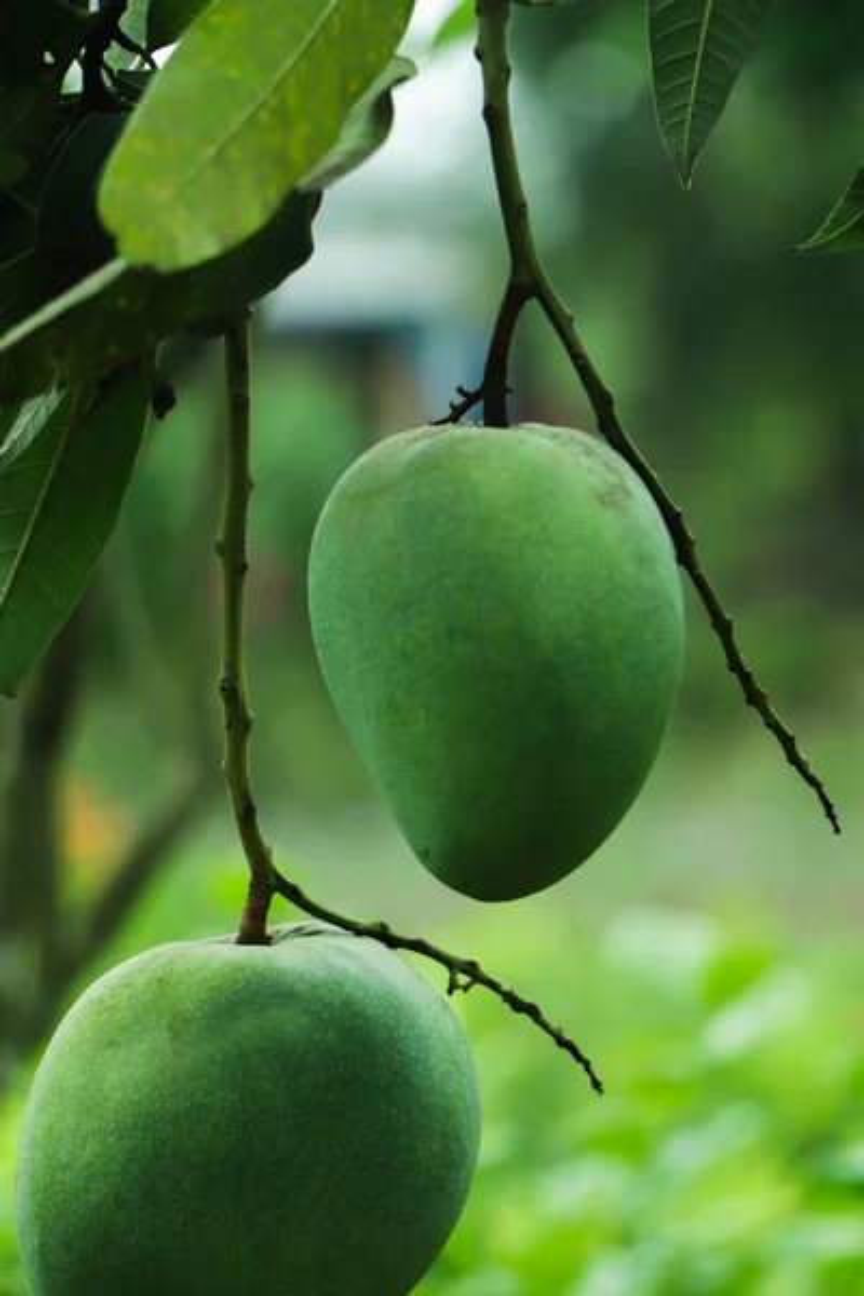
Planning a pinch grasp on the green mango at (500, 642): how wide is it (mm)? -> The green mango at (500, 642): about 77mm.
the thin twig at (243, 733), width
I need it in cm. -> Just about 0.5cm.
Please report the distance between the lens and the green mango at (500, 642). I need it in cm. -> 61.5cm, roughly.
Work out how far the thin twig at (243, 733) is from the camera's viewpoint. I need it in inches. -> 26.2in from the camera.
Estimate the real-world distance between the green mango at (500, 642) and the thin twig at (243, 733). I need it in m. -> Somewhere around 0.078m.
